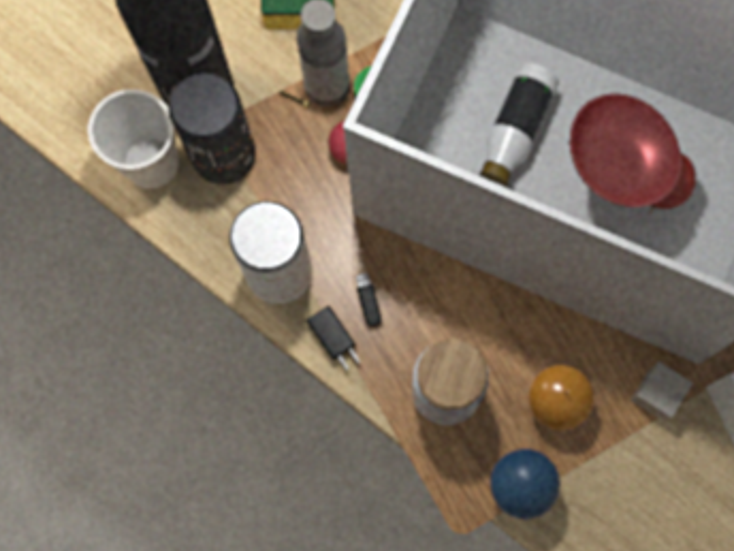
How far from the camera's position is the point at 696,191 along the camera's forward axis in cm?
108.3

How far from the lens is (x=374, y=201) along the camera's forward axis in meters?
1.017

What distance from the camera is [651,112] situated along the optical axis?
1023mm

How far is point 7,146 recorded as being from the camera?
212.3 centimetres

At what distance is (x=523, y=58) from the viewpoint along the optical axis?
3.688 feet

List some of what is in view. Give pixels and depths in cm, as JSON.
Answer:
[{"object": "bottle", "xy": [163, 3], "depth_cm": 91.2}, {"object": "block", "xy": [662, 391], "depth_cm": 99.9}, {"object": "ball", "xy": [525, 483], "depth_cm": 94.5}, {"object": "plug", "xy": [331, 334], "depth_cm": 103.7}]

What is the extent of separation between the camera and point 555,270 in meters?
0.967

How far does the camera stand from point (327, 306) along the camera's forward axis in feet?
3.426

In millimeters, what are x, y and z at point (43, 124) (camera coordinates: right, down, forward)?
(-324, -150, 1116)

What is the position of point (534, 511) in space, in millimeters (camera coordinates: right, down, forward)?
(153, 216, 951)

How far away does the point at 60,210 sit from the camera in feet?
6.847
